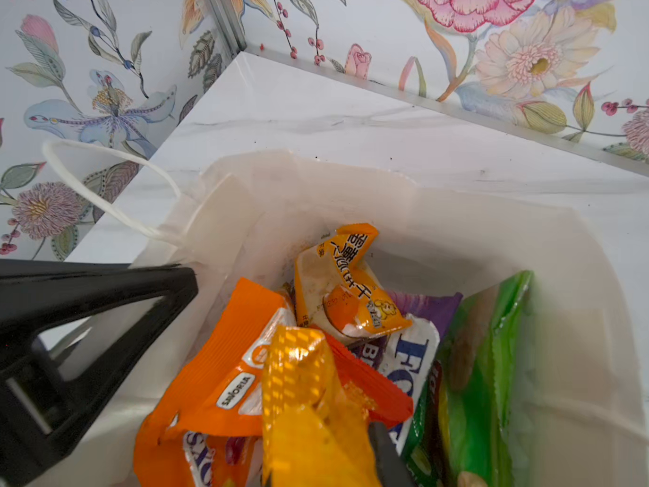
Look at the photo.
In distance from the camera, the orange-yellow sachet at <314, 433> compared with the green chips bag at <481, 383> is closer.
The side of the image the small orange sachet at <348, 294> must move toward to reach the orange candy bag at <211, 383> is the left.
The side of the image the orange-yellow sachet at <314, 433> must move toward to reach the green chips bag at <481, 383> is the right.
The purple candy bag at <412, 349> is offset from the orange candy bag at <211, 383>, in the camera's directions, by 10 centimetres right, 0 centimetres up and 5 centimetres forward.
